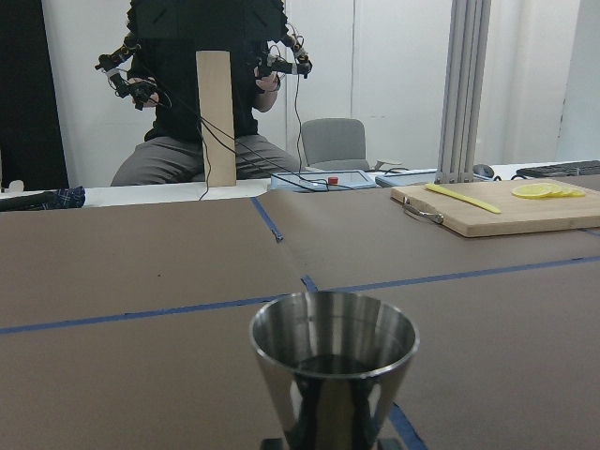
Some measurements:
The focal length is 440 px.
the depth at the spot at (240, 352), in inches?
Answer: 13
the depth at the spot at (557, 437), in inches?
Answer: 9
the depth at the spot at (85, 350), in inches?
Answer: 13
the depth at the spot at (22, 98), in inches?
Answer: 84
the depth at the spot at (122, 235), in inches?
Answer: 23
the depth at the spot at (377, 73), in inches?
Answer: 107
